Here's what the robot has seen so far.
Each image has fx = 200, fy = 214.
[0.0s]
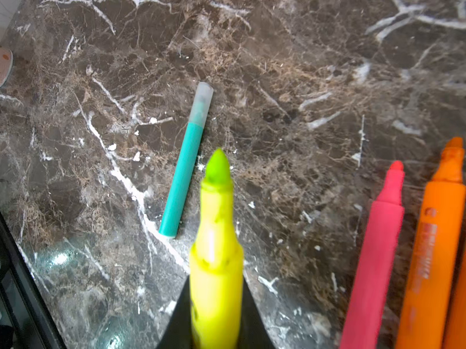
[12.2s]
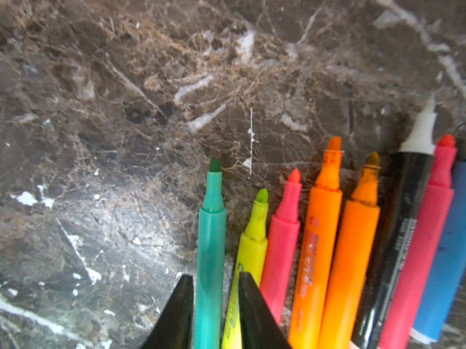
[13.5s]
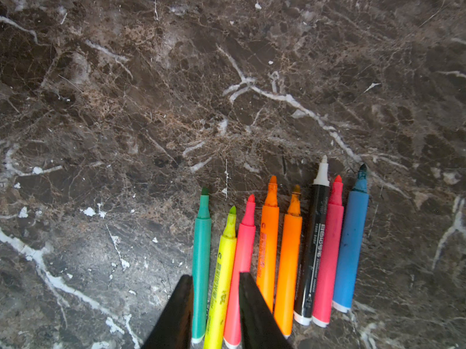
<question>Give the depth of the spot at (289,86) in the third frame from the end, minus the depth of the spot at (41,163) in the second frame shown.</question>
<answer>6.2 centimeters.</answer>
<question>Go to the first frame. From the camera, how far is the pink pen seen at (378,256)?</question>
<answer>About 12.1 centimeters.</answer>
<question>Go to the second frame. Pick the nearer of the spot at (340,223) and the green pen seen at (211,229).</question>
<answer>The green pen seen at (211,229).</answer>
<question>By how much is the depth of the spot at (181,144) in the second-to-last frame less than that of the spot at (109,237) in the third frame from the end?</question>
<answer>8.3 centimeters.</answer>
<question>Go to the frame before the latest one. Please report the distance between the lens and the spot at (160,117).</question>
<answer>About 10.4 centimeters.</answer>
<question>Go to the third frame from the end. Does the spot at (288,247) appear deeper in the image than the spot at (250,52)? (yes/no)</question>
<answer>No.</answer>
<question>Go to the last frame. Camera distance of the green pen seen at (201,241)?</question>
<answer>About 17.0 centimeters.</answer>
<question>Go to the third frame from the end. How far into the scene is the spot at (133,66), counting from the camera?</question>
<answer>About 21.8 centimeters.</answer>
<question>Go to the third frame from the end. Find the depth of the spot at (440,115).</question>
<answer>About 13.4 centimeters.</answer>
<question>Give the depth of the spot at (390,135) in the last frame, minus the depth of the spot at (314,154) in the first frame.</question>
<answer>5.5 centimeters.</answer>
